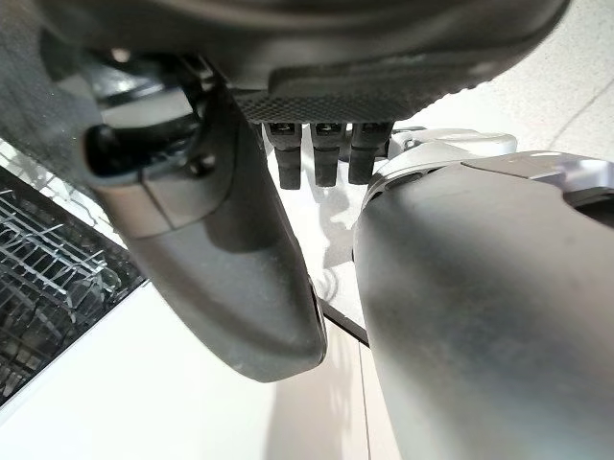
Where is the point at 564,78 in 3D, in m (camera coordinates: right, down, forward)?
(0.515, -0.323, 0.574)

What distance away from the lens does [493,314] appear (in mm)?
69

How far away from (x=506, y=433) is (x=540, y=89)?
0.776 metres

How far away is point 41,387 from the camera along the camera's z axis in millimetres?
318

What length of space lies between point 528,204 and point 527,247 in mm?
23

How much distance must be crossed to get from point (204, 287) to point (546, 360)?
70 millimetres

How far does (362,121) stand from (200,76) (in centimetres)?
5.2

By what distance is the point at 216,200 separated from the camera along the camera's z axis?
0.052 meters

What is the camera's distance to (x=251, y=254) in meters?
0.060

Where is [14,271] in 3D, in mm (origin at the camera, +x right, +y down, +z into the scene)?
(-506, 56, 499)

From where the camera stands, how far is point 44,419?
291mm

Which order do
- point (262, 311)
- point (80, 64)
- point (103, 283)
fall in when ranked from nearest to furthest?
point (80, 64), point (262, 311), point (103, 283)

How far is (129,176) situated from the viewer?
0.046m

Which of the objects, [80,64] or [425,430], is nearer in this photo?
[80,64]

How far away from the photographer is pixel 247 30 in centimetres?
4.6

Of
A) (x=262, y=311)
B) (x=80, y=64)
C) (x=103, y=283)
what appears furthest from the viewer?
(x=103, y=283)

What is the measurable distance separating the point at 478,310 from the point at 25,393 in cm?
44.3

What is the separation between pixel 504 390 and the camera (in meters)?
0.060

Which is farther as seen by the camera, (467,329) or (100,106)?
(467,329)

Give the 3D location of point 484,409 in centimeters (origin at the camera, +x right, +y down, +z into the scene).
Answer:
(3.8, 3.6, 6.2)

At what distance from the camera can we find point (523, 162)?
116 millimetres

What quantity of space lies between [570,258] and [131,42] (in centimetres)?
9.8

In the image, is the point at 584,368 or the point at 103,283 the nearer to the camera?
the point at 584,368
